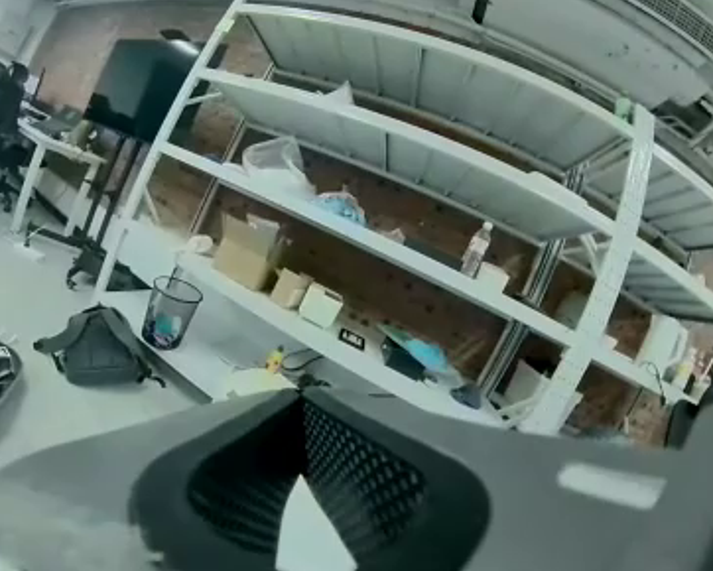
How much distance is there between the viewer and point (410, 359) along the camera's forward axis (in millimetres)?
1120

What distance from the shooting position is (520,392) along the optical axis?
4.430ft

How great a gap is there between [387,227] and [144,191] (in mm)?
1241

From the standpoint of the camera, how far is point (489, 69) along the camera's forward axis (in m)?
0.925

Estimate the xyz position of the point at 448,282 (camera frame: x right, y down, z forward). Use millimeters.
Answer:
(298, -6, 983)

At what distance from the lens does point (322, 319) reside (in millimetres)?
1121

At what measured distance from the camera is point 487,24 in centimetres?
128.5

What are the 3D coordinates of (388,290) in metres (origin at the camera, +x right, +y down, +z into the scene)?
(0.172, 0.027, 1.606)

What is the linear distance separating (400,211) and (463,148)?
2.102 ft

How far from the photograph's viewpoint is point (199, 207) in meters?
1.573

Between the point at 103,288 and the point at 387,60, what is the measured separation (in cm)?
175.1

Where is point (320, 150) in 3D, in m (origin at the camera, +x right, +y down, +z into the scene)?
(-0.183, -0.750, 1.532)

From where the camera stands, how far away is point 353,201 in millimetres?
1028

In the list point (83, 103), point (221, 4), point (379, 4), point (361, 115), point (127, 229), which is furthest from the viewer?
point (83, 103)

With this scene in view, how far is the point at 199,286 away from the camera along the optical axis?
1.672 m

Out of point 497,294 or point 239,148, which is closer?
point 497,294

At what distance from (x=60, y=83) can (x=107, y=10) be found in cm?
100.0

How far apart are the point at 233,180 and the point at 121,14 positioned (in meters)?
2.966

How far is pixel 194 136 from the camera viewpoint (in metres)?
1.626

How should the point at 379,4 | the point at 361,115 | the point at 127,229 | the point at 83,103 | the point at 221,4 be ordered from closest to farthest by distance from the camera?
the point at 361,115 → the point at 127,229 → the point at 379,4 → the point at 221,4 → the point at 83,103

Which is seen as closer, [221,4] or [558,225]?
[558,225]

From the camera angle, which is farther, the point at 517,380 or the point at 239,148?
the point at 239,148

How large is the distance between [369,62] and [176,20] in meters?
1.948
